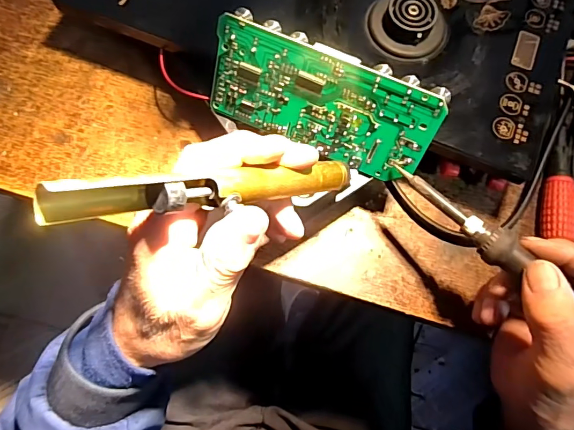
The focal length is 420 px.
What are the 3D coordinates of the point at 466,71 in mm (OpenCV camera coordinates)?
(129, -103, 304)

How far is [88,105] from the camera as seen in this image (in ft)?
1.11

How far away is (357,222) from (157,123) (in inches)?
6.95

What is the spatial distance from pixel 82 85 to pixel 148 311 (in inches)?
8.88

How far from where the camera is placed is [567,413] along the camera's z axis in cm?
23.1

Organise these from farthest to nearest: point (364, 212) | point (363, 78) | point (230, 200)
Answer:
point (364, 212) → point (363, 78) → point (230, 200)

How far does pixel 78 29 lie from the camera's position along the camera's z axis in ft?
1.17

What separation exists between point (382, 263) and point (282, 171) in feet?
0.43

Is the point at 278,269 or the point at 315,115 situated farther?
the point at 278,269

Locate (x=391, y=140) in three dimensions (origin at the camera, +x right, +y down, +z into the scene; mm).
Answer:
(68, -48, 275)

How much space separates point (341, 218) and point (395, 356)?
0.30 m

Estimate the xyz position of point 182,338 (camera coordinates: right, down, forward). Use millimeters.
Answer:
(-54, 64, 217)

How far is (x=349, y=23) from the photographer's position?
31.0 cm

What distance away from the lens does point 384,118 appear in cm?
26.8

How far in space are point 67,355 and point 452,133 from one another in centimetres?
28.3

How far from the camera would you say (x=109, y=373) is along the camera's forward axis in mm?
238

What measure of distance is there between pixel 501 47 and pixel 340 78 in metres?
0.14

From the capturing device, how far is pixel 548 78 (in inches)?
12.14

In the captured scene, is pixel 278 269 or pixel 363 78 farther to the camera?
pixel 278 269

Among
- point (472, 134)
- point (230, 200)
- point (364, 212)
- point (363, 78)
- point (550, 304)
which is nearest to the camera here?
point (230, 200)

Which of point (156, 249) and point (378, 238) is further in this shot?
point (378, 238)

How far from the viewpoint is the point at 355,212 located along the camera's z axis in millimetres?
324

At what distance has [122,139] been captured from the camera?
33.3 cm
